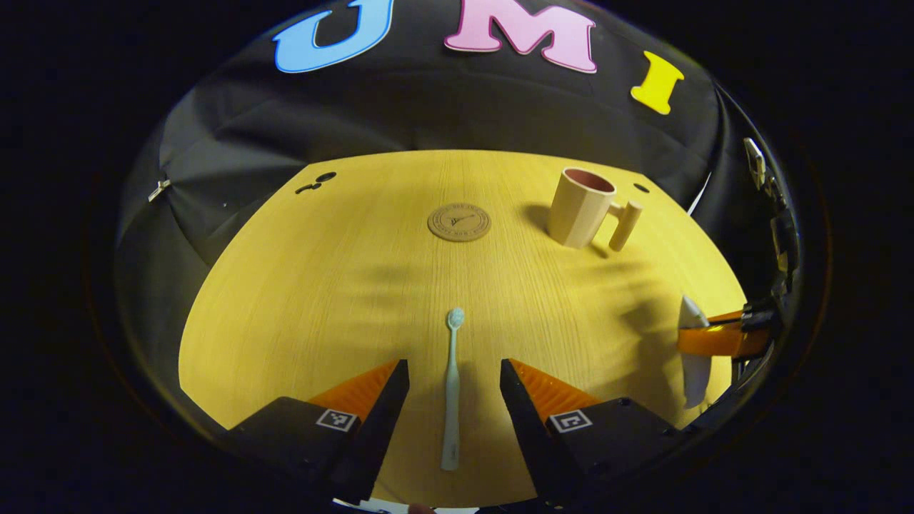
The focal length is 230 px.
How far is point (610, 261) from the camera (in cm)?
27.1
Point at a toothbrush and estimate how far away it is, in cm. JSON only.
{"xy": [450, 390], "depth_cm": 16.4}
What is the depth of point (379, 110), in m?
0.418
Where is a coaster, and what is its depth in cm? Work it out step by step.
Location: (459, 221)
Edges: (426, 222), (490, 222)
Size in pixels = 490 − 426 = 64 px
Real size ≈ 9.5 cm
Depth = focal length × real size ÷ size in pixels = 230 × 9.5 ÷ 64 = 34.1 cm
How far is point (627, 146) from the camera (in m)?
0.443
